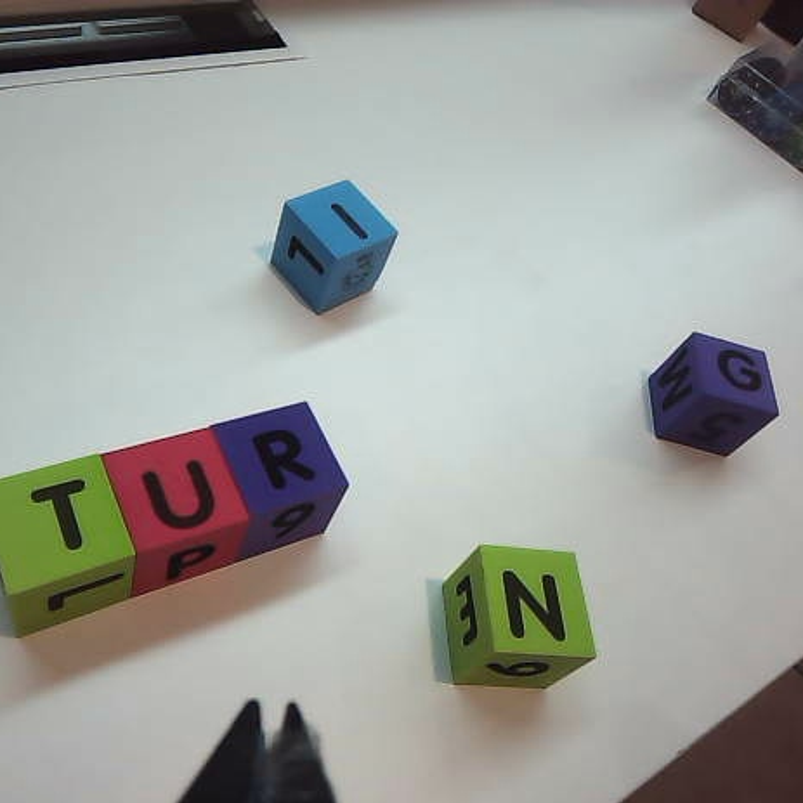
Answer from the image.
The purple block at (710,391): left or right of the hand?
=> right
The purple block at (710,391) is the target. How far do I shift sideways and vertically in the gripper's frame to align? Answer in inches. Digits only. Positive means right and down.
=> 8.7, 5.3
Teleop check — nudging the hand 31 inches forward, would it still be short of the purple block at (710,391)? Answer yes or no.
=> No.
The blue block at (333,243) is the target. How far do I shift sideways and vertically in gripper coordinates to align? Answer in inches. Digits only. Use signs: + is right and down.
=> -0.1, 2.1
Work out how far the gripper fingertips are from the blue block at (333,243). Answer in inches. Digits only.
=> 15.3
